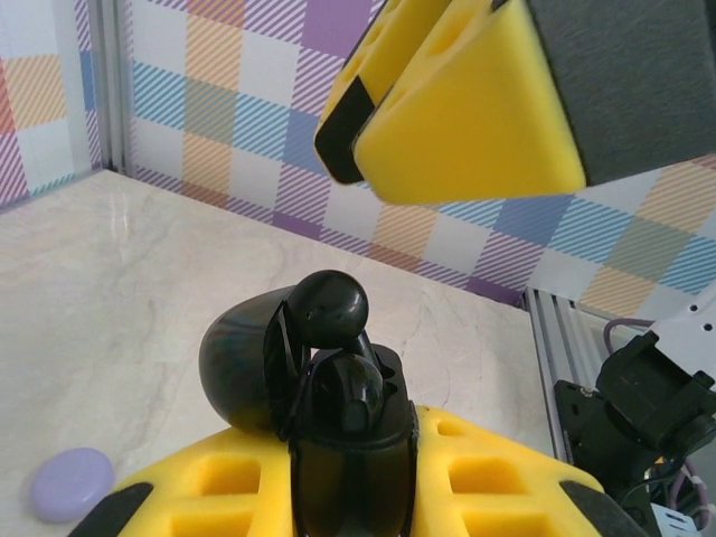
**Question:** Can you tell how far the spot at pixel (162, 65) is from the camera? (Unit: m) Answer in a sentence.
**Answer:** Seen from the camera, the spot at pixel (162, 65) lies at a depth of 0.680m.

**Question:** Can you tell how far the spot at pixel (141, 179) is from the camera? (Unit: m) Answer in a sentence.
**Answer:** Seen from the camera, the spot at pixel (141, 179) lies at a depth of 0.790m.

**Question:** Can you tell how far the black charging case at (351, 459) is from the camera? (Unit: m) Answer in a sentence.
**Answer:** Seen from the camera, the black charging case at (351, 459) lies at a depth of 0.064m.

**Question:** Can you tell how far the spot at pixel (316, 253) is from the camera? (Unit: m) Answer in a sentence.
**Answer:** Seen from the camera, the spot at pixel (316, 253) lies at a depth of 0.651m.

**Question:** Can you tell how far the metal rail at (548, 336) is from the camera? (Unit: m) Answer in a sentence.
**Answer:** Seen from the camera, the metal rail at (548, 336) lies at a depth of 0.615m.

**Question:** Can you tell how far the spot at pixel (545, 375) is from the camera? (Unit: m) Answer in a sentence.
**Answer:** Seen from the camera, the spot at pixel (545, 375) lies at a depth of 0.543m.

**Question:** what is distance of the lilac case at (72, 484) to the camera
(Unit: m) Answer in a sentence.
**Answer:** As far as I can tell, the lilac case at (72, 484) is 0.298m from the camera.

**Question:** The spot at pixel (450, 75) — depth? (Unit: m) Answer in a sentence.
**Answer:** The distance from the camera to the spot at pixel (450, 75) comes out to 0.069m.

